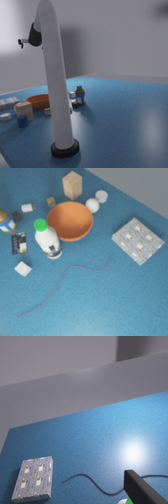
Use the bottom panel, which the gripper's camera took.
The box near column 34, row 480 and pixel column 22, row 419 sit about 197 cm from each other.
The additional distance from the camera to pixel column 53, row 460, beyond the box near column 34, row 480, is 10 cm.
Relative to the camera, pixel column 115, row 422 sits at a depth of 66 cm.
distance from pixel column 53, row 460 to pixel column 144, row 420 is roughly 50 cm
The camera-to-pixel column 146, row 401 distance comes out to 80 cm.
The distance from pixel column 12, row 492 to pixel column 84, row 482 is 26 cm.
